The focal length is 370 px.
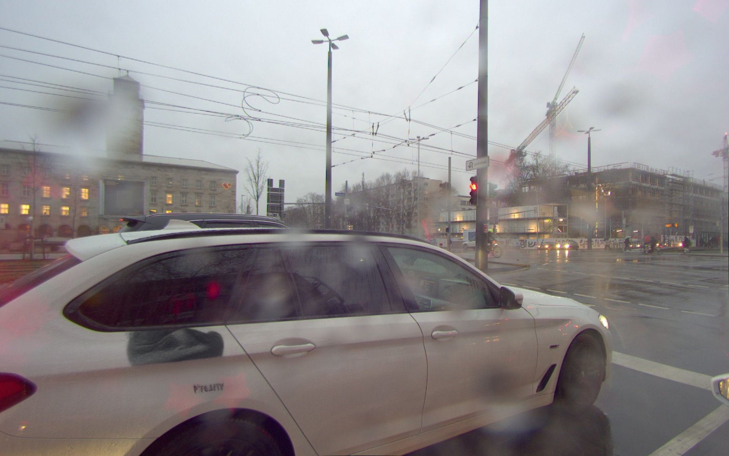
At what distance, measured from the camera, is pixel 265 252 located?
2064mm

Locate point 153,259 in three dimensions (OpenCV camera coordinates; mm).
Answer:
(-1011, 132, 1773)

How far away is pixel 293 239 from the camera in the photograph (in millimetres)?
2134

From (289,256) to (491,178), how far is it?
1373 centimetres

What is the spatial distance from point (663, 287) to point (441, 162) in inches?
325

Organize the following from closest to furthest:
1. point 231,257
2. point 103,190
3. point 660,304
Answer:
point 231,257 < point 660,304 < point 103,190

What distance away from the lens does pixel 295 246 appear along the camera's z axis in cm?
212

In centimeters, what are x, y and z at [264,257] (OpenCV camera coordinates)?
(-58, 14, 210)

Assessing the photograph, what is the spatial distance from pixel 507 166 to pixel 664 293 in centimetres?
675

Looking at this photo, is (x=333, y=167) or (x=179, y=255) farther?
(x=333, y=167)

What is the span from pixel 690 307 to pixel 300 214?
28.1 ft

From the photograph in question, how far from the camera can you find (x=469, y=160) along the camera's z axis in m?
15.0

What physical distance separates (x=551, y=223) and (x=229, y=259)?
82278mm

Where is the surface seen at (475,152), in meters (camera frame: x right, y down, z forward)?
(4.24, -2.95, 14.69)

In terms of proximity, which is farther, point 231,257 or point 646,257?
point 646,257

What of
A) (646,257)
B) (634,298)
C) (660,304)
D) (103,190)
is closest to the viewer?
(660,304)

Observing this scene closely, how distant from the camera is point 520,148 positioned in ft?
46.6

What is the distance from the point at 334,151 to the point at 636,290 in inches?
676

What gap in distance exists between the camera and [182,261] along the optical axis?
1939 millimetres

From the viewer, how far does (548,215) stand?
236ft

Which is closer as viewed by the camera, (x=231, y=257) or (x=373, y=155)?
(x=231, y=257)

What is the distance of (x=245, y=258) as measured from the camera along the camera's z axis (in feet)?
6.60

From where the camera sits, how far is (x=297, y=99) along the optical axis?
1.97 metres
